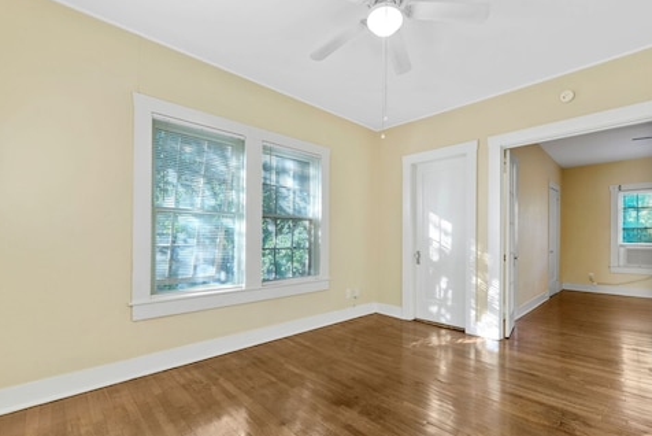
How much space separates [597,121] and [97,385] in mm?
4750

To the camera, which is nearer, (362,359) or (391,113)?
(362,359)

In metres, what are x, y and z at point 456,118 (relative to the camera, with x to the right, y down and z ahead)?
(1.65, -1.23, 3.88)

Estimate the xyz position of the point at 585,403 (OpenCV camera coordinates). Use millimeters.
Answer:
(1786, 1274, 1971)

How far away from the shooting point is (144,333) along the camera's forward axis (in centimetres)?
266

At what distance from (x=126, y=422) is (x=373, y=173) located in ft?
12.9

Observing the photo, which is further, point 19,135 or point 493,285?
point 493,285

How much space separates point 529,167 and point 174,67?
488cm

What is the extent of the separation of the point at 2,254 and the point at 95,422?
1.24 metres

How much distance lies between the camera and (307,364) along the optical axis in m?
2.79

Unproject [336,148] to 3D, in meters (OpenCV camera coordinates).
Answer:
(0.16, -0.92, 4.28)

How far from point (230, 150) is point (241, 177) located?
0.29 meters

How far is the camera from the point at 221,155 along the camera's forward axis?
3.25m

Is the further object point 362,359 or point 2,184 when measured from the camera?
point 362,359

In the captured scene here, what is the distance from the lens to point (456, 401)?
2.08 meters

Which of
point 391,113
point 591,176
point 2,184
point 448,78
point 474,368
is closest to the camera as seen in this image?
point 2,184

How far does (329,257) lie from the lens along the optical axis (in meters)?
4.09

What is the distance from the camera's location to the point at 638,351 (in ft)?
9.36

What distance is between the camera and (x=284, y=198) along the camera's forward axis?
149 inches

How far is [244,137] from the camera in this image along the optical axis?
335 centimetres

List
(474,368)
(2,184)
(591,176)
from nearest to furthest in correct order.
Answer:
(2,184) < (474,368) < (591,176)

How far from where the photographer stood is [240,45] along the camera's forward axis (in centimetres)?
287

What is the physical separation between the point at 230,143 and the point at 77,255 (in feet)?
5.32
